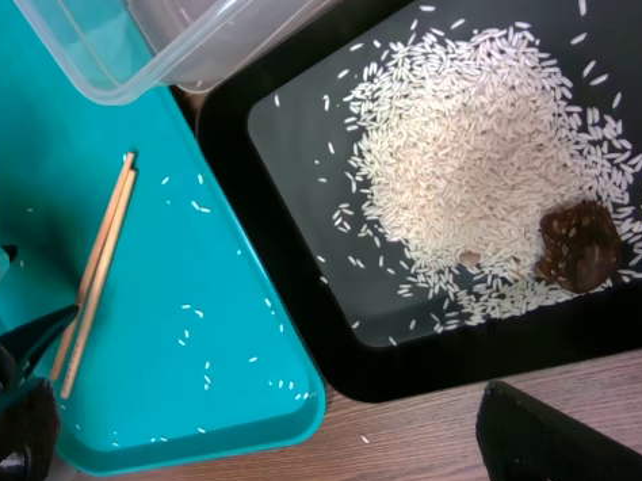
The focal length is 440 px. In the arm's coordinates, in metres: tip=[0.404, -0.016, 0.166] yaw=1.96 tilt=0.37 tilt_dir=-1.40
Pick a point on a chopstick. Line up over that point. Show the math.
Chopstick: pixel (126, 157)
Where the gripper would land: (376, 208)
Gap right in the image ≈ -0.165 m
Gap up in the image ≈ 0.018 m
Image right, in the arm's axes = (cos(yaw), sin(yaw)) = (cos(1.96), sin(1.96)) = (-0.379, 0.925)
Image up, in the arm's axes = (-sin(yaw), cos(yaw)) = (-0.925, -0.379)
Move = gap right * image right + gap up * image up = -0.165 * (-0.379, 0.925) + 0.018 * (-0.925, -0.379) = (0.046, -0.159) m
New position = tip + move = (0.404, -0.016) + (0.046, -0.159) = (0.450, -0.175) m
Length of the move = sqrt(0.046^2 + (-0.159)^2) = 0.166 m
Lined up already (within 0.02 m)? 0.166 >= 0.02, so no
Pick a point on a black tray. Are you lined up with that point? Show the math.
Black tray: pixel (631, 317)
Where the gripper would land: (376, 208)
Gap right in the image ≈ 0.124 m
Gap up in the image ≈ -0.039 m
Image right, in the arm's axes = (cos(yaw), sin(yaw)) = (cos(1.96), sin(1.96)) = (-0.379, 0.925)
Image up, in the arm's axes = (-sin(yaw), cos(yaw)) = (-0.925, -0.379)
Move = gap right * image right + gap up * image up = 0.124 * (-0.379, 0.925) + (-0.039) * (-0.925, -0.379) = (-0.011, 0.129) m
New position = tip + move = (0.404, -0.016) + (-0.011, 0.129) = (0.393, 0.113) m
Length of the move = sqrt((-0.011)^2 + 0.129^2) = 0.129 m
Lined up (within 0.02 m)? 0.129 >= 0.02, so no
